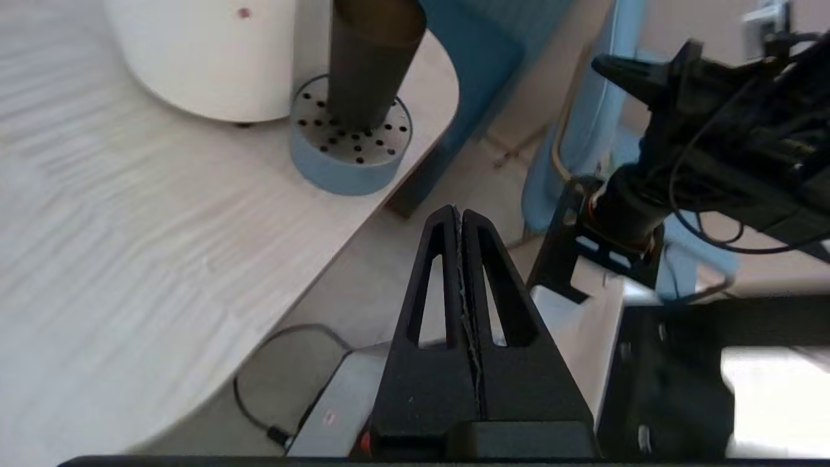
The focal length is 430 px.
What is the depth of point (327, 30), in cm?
39.2
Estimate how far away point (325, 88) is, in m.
0.411
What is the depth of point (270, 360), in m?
1.019
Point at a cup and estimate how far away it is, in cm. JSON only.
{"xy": [373, 58], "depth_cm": 31.7}
